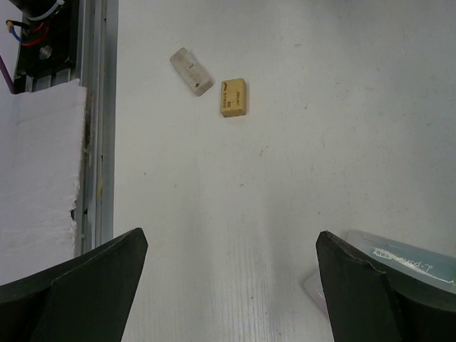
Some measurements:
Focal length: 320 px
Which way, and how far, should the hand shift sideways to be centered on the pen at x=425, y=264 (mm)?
I'd say 129 mm to the right.
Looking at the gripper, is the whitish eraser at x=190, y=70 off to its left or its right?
The answer is left.
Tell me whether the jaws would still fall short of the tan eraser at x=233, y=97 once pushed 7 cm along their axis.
Yes.
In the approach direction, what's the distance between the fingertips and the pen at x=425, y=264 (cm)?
The pen at x=425, y=264 is 2.5 cm ahead.
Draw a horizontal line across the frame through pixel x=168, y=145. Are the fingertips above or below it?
In the frame, the fingertips are below pixel x=168, y=145.
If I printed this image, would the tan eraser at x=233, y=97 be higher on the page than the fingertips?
Yes.
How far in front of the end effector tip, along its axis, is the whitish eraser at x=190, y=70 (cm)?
About 22.4 cm.
